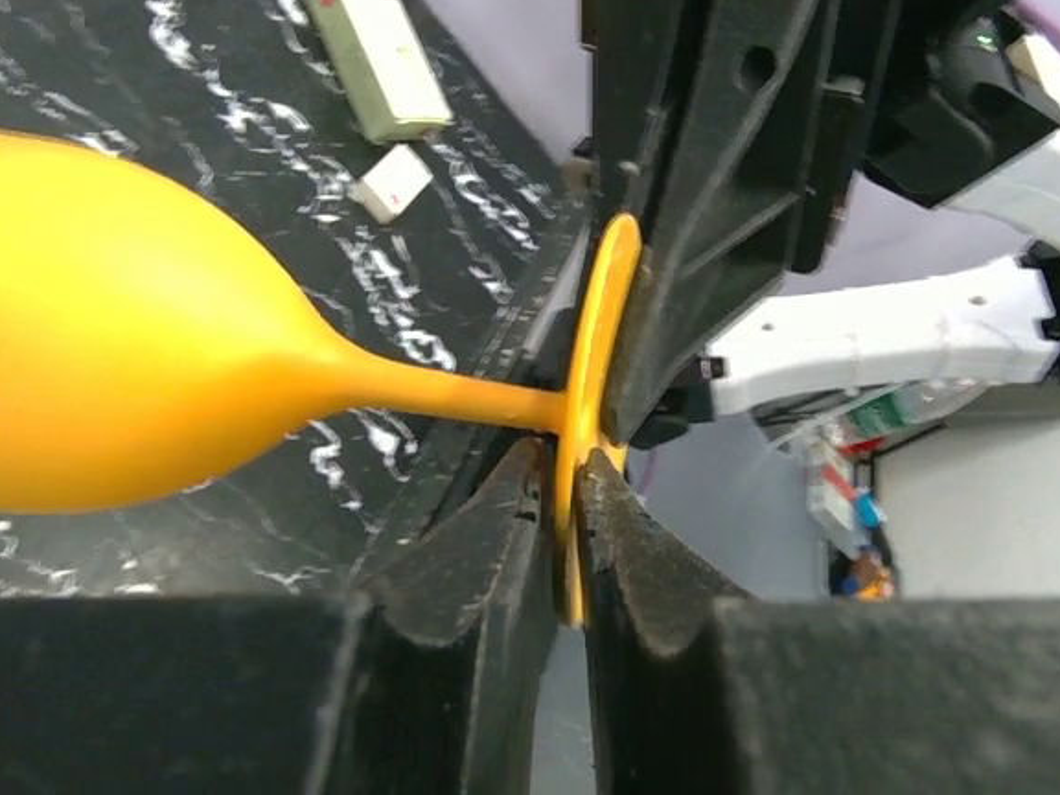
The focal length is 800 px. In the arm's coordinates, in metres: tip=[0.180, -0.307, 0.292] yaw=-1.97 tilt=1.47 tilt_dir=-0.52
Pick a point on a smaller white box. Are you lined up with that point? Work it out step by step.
Smaller white box: at (392, 183)
Spot straight below the gripper: (38, 648)
Error right in the image: about 0.114 m
Error up in the image: about 0.312 m
Image right, in the arm's axes = (cos(yaw), sin(yaw)) = (cos(-1.97), sin(-1.97)) = (-0.389, -0.921)
Image up, in the arm's axes = (-sin(yaw), cos(yaw)) = (0.921, -0.389)
Move = error right * image right + error up * image up = 0.114 * (-0.389, -0.921) + 0.312 * (0.921, -0.389) = (0.243, -0.226) m
Target = tip + move = (0.180, -0.307) + (0.243, -0.226) = (0.423, -0.533) m
Length of the move = sqrt(0.243^2 + (-0.226)^2) = 0.332 m
Lined up (within 0.02 m)? 0.332 >= 0.02, so no
